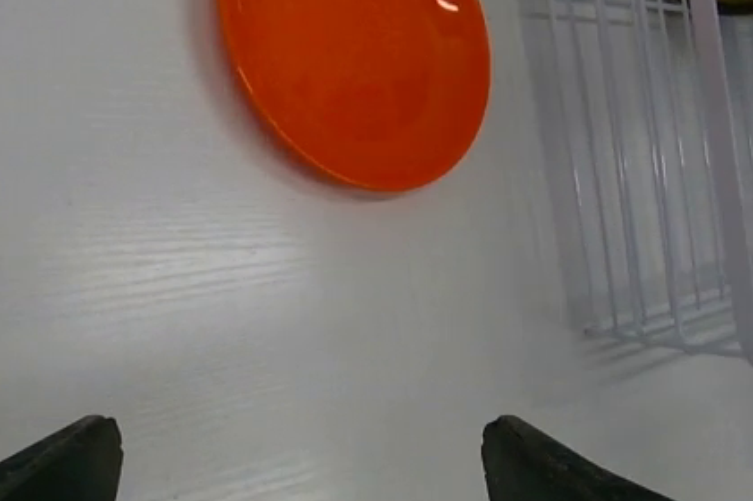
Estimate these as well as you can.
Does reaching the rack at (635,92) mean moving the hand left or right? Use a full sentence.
In this image, the rack at (635,92) sits on the gripper's right.
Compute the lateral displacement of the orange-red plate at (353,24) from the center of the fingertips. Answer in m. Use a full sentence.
The left/right gap between the gripper fingers and the orange-red plate at (353,24) measures 0.018 meters right.
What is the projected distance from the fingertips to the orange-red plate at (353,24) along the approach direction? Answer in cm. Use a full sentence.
Counting only the direction the gripper points, the orange-red plate at (353,24) is ahead of the jaw tips by 24.5 centimeters.
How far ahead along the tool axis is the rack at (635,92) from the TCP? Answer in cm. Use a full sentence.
The approach-axis offset between the TCP and the rack at (635,92) is 33.5 centimeters.
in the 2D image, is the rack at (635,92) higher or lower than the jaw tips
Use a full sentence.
The rack at (635,92) is higher in the 2D image.
